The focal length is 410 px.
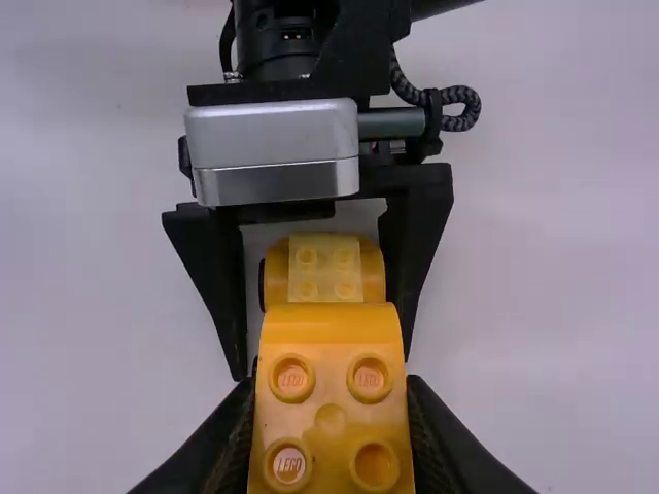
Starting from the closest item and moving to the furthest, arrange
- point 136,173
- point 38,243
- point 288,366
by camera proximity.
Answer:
point 288,366, point 38,243, point 136,173

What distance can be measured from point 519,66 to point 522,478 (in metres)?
0.286

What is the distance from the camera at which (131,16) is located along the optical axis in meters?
0.331

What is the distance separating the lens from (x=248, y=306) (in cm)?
20.6

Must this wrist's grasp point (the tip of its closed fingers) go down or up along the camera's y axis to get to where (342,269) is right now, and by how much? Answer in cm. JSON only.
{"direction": "up", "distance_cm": 2.8}

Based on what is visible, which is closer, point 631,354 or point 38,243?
point 631,354

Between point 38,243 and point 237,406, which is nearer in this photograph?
point 237,406

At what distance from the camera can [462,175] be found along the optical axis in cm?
25.4

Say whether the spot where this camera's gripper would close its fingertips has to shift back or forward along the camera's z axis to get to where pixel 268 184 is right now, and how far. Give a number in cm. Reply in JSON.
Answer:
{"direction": "forward", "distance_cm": 2.1}

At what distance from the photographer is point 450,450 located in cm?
6.1

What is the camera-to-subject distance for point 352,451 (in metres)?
0.077

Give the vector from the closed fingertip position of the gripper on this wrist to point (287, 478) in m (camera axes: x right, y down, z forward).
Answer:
(-0.009, 0.008, -0.018)

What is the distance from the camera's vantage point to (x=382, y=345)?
9.0cm

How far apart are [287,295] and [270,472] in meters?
0.076

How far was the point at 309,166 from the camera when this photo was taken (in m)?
0.112

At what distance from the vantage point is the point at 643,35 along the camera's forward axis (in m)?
0.335

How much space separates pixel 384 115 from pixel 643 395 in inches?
7.04

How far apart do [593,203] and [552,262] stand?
0.057 metres

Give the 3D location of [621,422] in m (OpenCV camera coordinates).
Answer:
(0.133, 0.078, 0.183)

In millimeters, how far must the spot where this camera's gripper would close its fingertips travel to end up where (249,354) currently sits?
108

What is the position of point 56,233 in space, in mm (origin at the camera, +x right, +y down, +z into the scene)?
(-155, -11, 225)

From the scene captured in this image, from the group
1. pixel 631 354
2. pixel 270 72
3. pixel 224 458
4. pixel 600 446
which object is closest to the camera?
pixel 224 458

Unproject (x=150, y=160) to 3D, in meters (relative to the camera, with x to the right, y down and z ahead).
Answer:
(-0.114, -0.058, 0.254)

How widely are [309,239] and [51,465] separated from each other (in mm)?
145

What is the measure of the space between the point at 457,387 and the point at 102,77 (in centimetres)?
31.3

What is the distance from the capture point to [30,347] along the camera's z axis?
0.193 metres

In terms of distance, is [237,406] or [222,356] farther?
[222,356]
